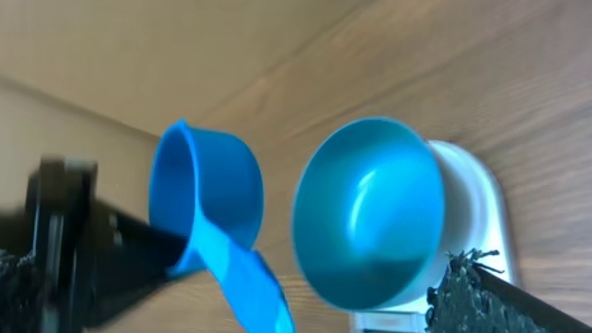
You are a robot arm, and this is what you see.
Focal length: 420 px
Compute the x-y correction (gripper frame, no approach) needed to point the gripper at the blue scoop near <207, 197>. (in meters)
0.018m left / 0.047m down
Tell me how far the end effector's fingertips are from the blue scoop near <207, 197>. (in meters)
0.113m
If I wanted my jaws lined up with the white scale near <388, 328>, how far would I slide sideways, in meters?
0.137m right
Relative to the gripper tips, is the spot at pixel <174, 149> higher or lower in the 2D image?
Higher
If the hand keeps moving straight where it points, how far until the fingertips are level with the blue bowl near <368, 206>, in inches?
11.2in
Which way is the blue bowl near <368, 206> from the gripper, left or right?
Right
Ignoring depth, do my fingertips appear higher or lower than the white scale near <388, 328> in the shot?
Higher
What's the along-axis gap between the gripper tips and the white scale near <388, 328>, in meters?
0.202m
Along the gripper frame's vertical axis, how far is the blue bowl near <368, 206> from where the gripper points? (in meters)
0.181m down
